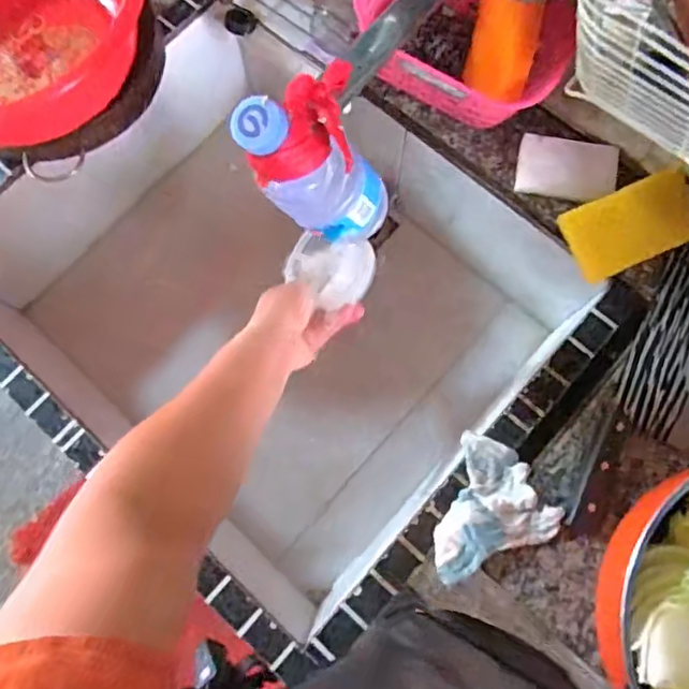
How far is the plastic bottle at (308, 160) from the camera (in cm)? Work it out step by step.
Edges: (297, 74), (344, 239)
Real size ≈ 12.1 cm
Size in the image = sqrt((344 - 297)^2 + (239 - 74)^2) = 172 px
Focal length ≈ 620 px
Distance from the camera = focal length * real size / size in the image = 620 * 12.1 / 172 = 43.6 cm
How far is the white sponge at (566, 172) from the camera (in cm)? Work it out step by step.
Edges: (516, 161), (617, 176)
Real size ≈ 10.6 cm
Size in the image = sqrt((617 - 516)^2 + (176 - 161)^2) = 102 px
Distance from the camera = focal length * real size / size in the image = 620 * 10.6 / 102 = 64.4 cm
